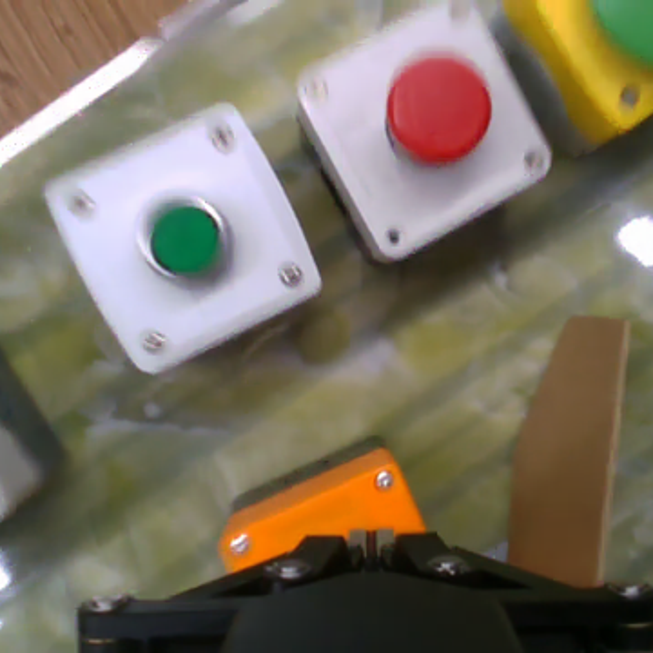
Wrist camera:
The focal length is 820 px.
Input: Which side of centre would the yellow box at (599, 75) appear on in a copy of this photo wrongly mirrored left-to-right once, right or left?
Output: left
Input: Would lifting the red cap at (438, 100) straight up in the picture leave it on the right side of the image?
Output: yes
Input: Reading the photo left to right like a line of English text, do you come to the red cap at (438, 100) before or after the photo's centre?
Output: after
